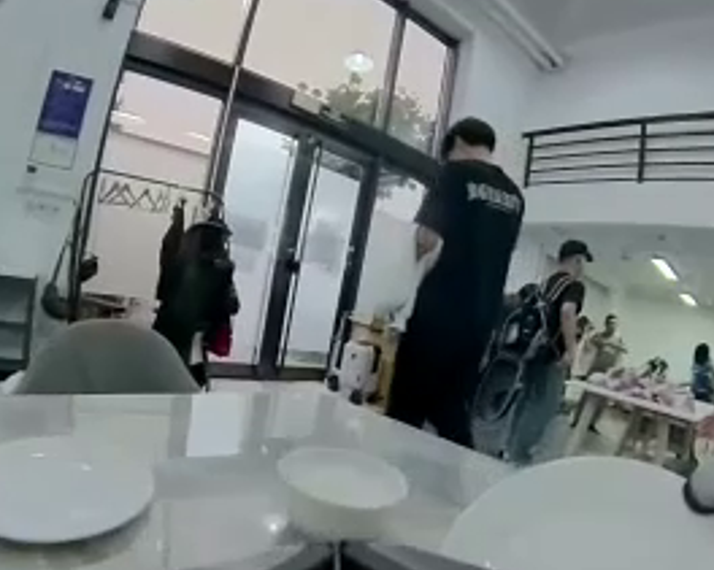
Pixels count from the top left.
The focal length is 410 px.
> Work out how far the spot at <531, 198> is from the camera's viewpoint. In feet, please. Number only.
16.7
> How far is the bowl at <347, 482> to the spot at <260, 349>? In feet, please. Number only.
11.2
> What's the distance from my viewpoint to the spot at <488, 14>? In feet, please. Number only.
15.0
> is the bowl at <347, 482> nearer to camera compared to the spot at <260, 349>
Yes
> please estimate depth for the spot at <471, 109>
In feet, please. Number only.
15.4
